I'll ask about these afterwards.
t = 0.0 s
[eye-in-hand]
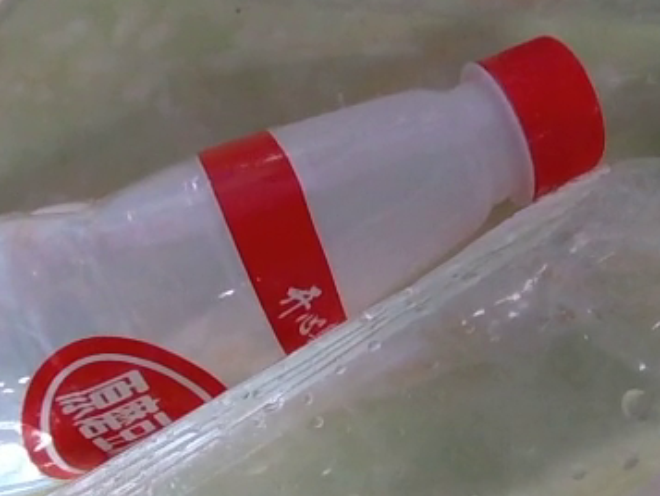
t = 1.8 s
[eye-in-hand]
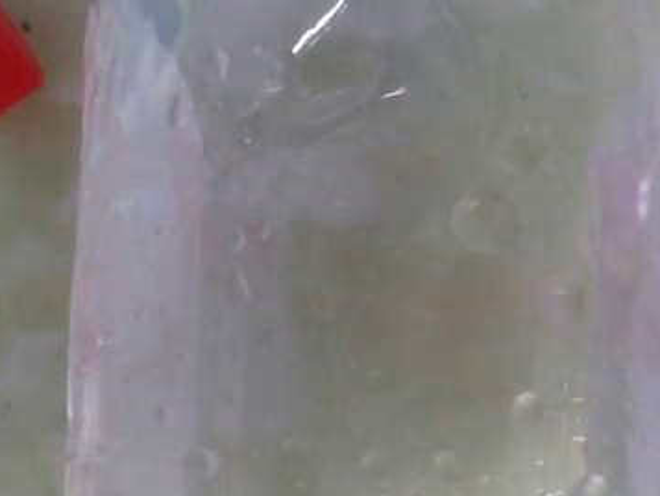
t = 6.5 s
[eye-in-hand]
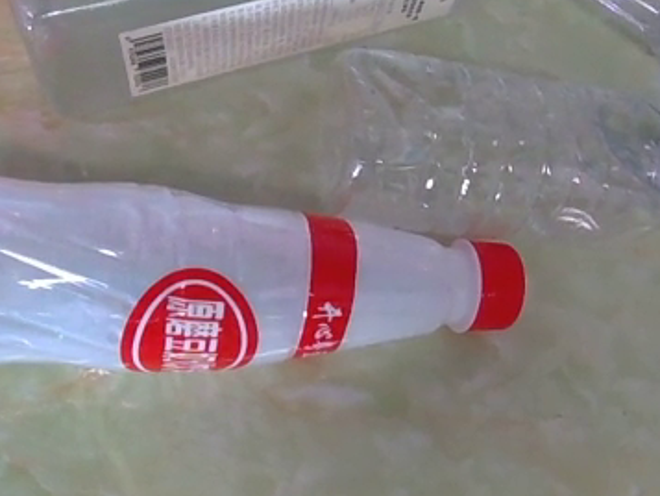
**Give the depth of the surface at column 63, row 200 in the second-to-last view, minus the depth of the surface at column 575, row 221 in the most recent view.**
-12.1 centimetres

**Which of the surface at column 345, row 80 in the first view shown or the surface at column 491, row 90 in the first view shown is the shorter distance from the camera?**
the surface at column 491, row 90 in the first view shown

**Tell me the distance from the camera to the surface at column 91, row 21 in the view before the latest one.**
13.8 centimetres

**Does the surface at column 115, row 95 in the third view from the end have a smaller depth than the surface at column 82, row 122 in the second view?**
nope

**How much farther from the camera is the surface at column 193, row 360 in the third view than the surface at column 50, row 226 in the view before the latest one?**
6.5 centimetres

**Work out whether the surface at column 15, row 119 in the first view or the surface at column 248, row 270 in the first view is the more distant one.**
the surface at column 15, row 119 in the first view

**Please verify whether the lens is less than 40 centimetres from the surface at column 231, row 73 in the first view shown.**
yep

